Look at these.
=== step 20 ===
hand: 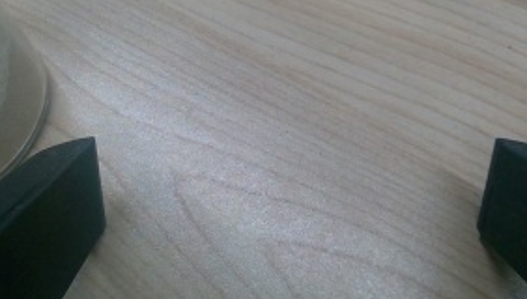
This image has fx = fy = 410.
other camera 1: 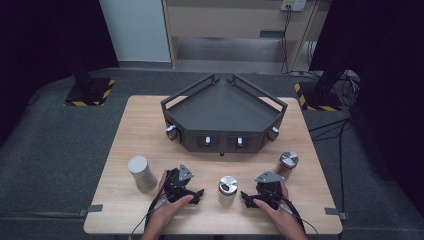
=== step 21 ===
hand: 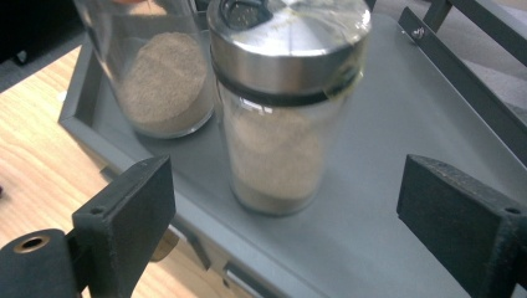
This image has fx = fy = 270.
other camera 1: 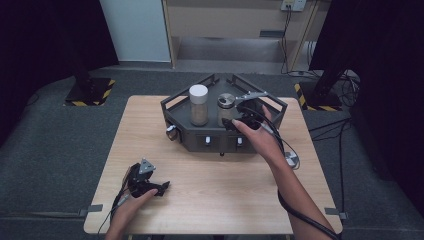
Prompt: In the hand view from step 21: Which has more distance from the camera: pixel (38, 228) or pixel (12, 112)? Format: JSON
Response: {"answer": "pixel (12, 112)"}

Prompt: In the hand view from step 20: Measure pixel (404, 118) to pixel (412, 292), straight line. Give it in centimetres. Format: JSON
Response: {"answer_cm": 4.0}

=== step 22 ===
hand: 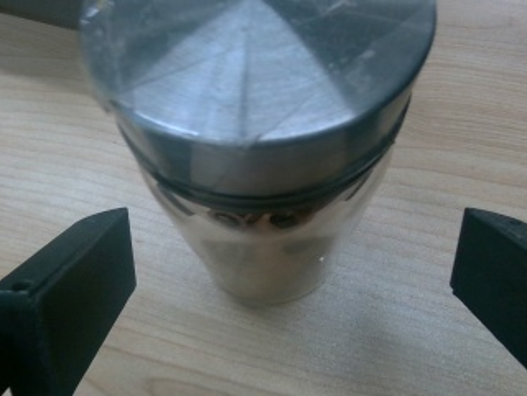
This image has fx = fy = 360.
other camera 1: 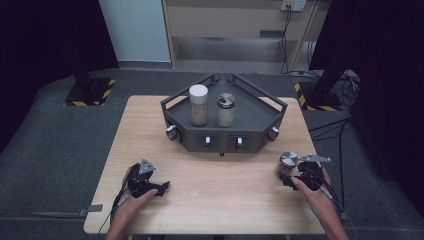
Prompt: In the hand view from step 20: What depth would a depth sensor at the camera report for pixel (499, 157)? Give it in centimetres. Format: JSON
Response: {"answer_cm": 7.5}

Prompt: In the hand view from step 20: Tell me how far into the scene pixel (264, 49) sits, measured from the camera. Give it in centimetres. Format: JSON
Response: {"answer_cm": 10.9}

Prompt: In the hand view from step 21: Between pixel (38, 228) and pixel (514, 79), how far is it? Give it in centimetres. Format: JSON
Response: {"answer_cm": 184.6}

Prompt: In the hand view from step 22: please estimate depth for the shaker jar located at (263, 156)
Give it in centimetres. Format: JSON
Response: {"answer_cm": 4.3}

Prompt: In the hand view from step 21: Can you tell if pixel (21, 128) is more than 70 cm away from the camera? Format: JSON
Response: {"answer": false}

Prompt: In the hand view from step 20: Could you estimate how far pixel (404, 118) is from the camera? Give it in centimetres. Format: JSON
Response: {"answer_cm": 10.0}

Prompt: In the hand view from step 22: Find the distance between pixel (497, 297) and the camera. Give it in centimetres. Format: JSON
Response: {"answer_cm": 7.7}

